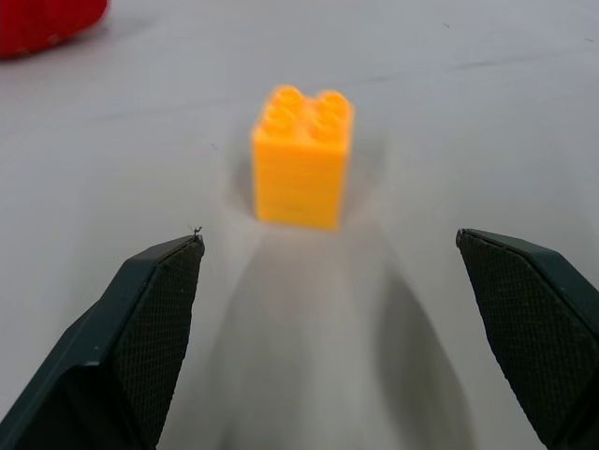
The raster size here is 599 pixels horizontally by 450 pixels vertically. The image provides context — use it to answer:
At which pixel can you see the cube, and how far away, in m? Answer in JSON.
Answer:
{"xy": [303, 157], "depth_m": 0.123}

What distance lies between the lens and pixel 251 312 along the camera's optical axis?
11.9 centimetres

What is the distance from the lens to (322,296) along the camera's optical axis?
12.5 cm

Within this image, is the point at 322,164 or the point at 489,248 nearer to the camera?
the point at 489,248

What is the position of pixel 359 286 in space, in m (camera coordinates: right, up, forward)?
(0.020, -0.021, 0.128)

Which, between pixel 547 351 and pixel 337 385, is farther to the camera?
pixel 337 385

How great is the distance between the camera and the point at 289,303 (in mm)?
122

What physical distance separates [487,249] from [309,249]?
6.6 cm

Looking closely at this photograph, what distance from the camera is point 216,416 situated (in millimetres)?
96

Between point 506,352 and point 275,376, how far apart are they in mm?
60

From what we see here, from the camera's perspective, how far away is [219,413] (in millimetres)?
97

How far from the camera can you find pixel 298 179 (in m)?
0.130

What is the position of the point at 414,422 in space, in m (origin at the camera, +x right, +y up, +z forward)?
(0.030, -0.052, 0.097)

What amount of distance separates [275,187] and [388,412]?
0.079 m

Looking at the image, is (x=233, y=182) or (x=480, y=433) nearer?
(x=480, y=433)

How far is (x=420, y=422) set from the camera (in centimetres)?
9.7

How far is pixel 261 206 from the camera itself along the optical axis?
141 mm

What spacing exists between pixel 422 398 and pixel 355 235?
0.206 ft
